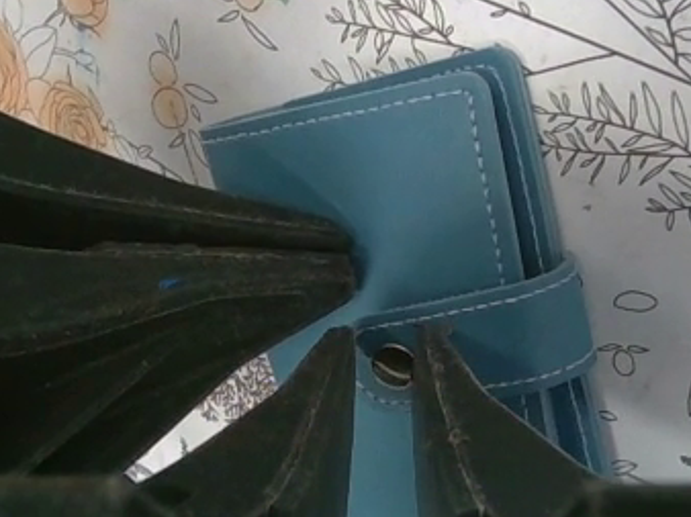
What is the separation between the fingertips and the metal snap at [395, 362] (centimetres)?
The metal snap at [395, 362] is 1.6 centimetres away.
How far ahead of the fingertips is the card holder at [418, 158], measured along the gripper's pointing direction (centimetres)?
Estimated 3.0 centimetres.
